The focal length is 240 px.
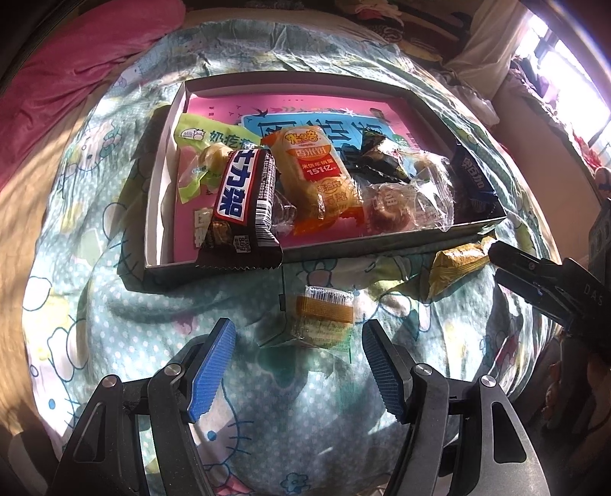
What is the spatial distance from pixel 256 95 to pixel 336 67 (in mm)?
225

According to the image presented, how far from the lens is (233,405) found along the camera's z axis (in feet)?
0.368

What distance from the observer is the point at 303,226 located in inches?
5.66

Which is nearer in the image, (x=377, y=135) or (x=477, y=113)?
(x=377, y=135)

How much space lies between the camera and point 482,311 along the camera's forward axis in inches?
6.58

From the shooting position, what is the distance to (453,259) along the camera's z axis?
15.8 centimetres

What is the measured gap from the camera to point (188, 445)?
4.3cm

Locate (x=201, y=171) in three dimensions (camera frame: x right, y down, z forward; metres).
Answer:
(-0.064, -0.058, 0.135)

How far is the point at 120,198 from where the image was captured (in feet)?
0.475

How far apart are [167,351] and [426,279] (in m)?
0.184

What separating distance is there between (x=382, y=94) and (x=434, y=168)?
6.80 inches

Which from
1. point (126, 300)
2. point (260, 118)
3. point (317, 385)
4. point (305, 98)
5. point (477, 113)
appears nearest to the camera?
point (126, 300)

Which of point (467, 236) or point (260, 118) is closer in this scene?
point (467, 236)

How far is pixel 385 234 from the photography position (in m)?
0.130

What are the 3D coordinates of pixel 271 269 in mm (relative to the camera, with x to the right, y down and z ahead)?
(-16, 5, 131)

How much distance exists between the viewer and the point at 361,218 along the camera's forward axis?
149mm

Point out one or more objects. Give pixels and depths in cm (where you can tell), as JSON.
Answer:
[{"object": "dark chocolate bar", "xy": [244, 198], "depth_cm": 10.8}, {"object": "small clear-wrapped pastry", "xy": [325, 316]}, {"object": "quilted bed cover", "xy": [95, 305]}, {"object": "orange rice-cracker pack", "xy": [317, 172], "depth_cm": 14.8}, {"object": "shallow grey cardboard box", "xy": [182, 272], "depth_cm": 11.0}]

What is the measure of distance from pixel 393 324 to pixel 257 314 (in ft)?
0.294
